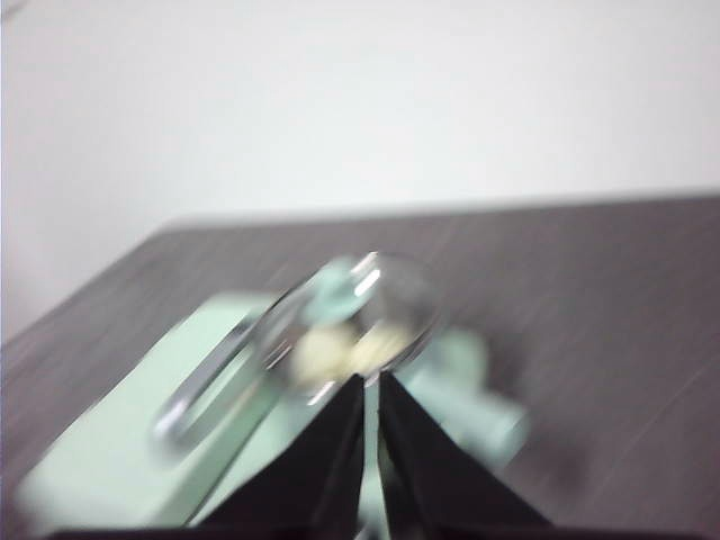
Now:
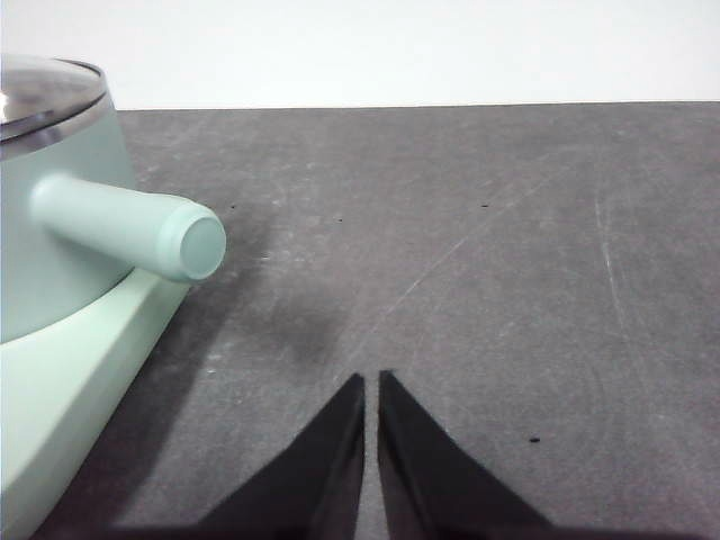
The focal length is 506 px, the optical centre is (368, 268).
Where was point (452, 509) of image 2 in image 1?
on the gripper
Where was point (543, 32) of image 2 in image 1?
out of view
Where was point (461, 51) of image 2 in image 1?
[697, 147]
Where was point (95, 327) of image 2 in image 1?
hidden
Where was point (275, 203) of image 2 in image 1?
[525, 318]
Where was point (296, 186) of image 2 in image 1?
[541, 299]
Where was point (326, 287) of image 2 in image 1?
[580, 412]
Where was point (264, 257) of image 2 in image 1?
[525, 375]
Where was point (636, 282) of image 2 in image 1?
out of view
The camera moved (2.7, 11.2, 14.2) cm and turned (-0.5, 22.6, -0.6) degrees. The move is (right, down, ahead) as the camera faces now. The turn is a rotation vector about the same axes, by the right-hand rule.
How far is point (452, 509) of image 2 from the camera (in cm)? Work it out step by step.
Same point in image 1: it moves with the camera, so can't triangulate
Depth ≈ 6.9 cm
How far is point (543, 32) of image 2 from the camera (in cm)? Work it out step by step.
Same point in image 1: out of view, so can't triangulate
Depth ≈ 62.1 cm
